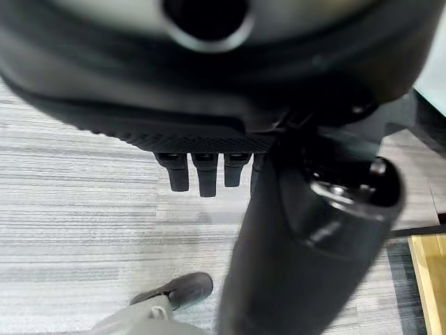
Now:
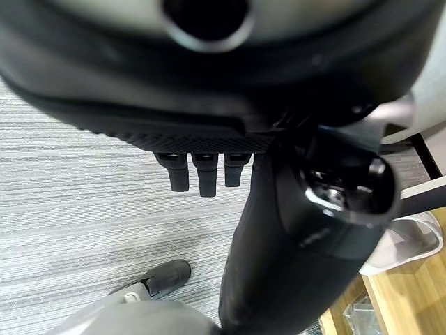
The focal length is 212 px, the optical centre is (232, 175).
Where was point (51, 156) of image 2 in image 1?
hidden
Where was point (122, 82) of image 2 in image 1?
on the gripper
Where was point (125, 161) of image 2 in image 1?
hidden
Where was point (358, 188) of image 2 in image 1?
on the gripper
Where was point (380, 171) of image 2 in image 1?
on the gripper
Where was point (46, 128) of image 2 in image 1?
hidden
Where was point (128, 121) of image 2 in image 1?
on the gripper
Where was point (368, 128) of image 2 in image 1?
on the gripper
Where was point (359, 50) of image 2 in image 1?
on the gripper
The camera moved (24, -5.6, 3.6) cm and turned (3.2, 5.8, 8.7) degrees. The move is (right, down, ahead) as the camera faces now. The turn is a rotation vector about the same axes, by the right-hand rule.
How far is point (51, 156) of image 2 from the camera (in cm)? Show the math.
In image 1: hidden, so can't triangulate
Depth by eye: about 55.9 cm
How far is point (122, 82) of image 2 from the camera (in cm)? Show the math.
In image 1: it moves with the camera, so can't triangulate
Depth by eye: about 5.4 cm
